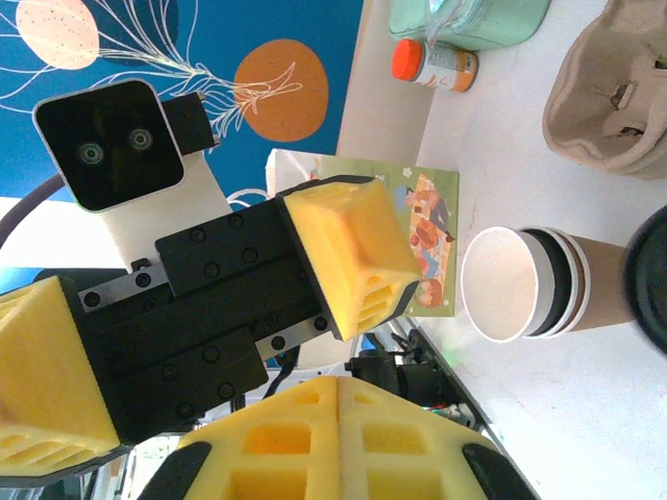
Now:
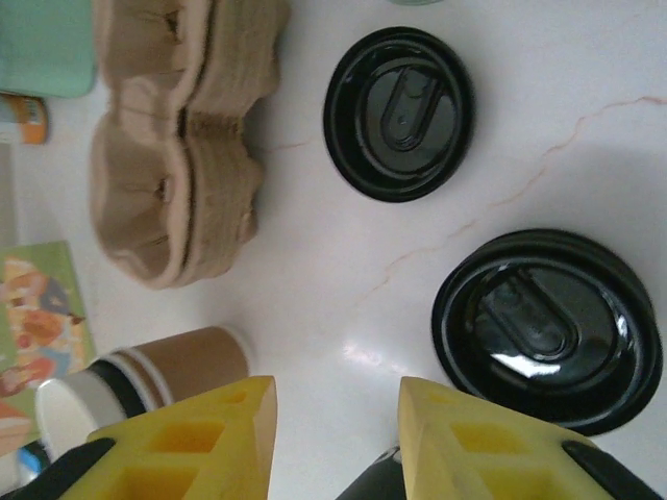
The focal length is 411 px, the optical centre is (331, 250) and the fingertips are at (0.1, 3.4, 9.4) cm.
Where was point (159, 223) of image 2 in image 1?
[603, 128]
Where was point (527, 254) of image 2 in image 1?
out of view
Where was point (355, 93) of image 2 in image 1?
out of view
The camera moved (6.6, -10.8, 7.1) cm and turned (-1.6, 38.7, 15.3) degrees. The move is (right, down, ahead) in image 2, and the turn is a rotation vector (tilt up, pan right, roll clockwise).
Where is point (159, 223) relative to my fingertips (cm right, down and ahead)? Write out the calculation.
Same point in image 1: (603, 128)
Lens distortion: small
Without the rotation = (603, 128) rotated by (1.6, -38.7, -15.3) degrees = (261, 110)
Disparity in y = 110 - 223 = -113 px
Pixels from centre = 110 - 250 = -140 px
Depth = (focal length × move down - pixels from centre × move ahead) / disparity = (411 × (-10.8) - (-140) × 7.1) / (-113) = (-4438.8 - (-994)) / (-113) = -3444.8 / (-113) = 30.5 cm
Right of the camera = (x - centre x) × depth / focal length = (159 - 331) × 30.5 / 411 = -12.8 cm
Down from the camera = (y - centre y) × depth / focal length = (223 - 250) × 30.5 / 411 = -2.0 cm
From the fingertips = (right, down, depth) - fingertips = (-12.8, -2.0, 30.5) - (0.1, 3.4, 9.4) = (-12.9, -5.4, 21.1) cm
Between the fingers? no
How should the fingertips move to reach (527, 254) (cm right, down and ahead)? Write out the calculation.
Same point in image 1: out of view, so can't triangulate
Depth ≈ 16.8 cm
Right of the camera = (x - centre x) × depth / focal length = (527 - 331) × 16.8 / 411 = 8.0 cm
Down from the camera = (y - centre y) × depth / focal length = (254 - 250) × 16.8 / 411 = 0.2 cm
From the fingertips = (right, down, depth) - fingertips = (8.0, 0.2, 16.8) - (0.1, 3.4, 9.4) = (7.9, -3.2, 7.4) cm
Between the fingers? no
